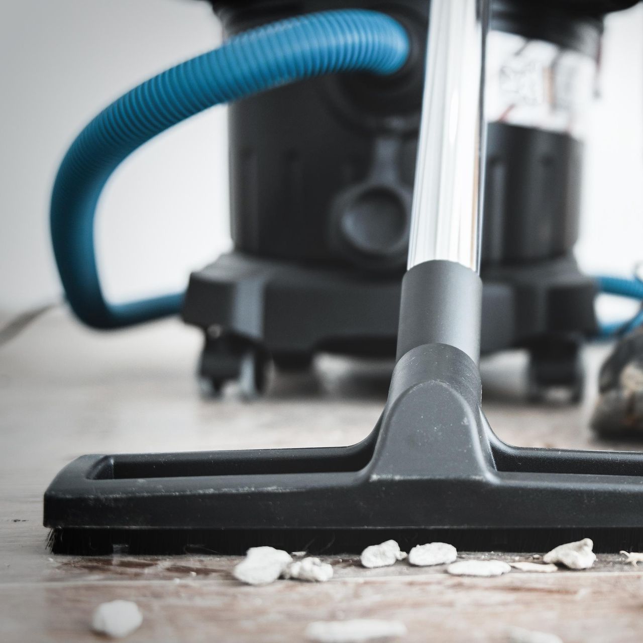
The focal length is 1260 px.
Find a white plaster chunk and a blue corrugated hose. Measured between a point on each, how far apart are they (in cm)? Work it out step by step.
White plaster chunk: pixel (478, 568), depth ≈ 55.6 cm
Blue corrugated hose: pixel (183, 102), depth ≈ 78.7 cm
Gap in the image plane ≈ 30.7 cm
Depth gap = 78.7 - 55.6 = 23.1 cm
Total distance = √(gap in the image plane² + depth gap²) = √(30.7² + 23.1²) = 38.4 cm
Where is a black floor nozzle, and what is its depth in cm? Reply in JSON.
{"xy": [415, 489], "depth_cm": 55.7}
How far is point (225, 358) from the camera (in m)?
0.932
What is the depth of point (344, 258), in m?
0.915
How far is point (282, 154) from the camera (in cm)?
92.5
